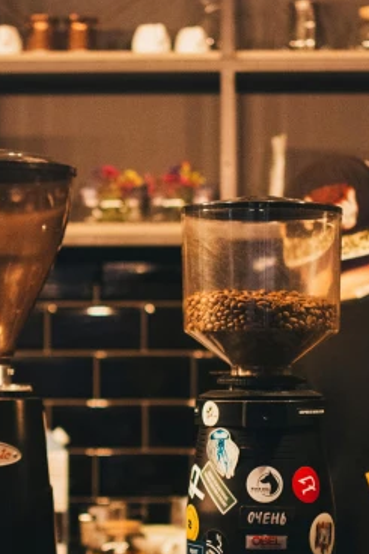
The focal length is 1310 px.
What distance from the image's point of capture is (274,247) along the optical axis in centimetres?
150

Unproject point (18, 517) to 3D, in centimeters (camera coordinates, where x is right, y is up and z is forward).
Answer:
(-19, -28, 151)

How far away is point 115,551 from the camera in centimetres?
254

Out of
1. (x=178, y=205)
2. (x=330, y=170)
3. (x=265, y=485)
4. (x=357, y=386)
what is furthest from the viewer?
(x=178, y=205)

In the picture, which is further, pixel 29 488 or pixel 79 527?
pixel 79 527

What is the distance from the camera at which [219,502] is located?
1.39 meters

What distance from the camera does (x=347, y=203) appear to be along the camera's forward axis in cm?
241

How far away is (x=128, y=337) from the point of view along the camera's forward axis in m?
3.49

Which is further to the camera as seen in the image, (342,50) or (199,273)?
(342,50)

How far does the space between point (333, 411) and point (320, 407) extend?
0.65 m

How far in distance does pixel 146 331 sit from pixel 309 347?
1985 millimetres

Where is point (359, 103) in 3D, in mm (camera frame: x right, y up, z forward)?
(458, 456, 3428)

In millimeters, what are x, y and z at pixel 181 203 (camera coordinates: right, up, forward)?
(-7, 175, 3137)

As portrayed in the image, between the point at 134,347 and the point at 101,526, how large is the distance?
27.1 inches

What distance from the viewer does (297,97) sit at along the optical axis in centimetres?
343

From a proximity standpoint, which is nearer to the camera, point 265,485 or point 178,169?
point 265,485

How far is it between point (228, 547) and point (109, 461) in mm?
2086

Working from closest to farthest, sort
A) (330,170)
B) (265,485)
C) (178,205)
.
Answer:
(265,485) → (330,170) → (178,205)

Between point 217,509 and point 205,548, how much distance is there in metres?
0.05

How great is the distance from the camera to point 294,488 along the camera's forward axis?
139 centimetres

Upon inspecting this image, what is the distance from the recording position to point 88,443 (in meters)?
3.46

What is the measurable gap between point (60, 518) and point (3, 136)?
110 cm

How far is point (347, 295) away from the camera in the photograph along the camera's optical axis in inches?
88.1
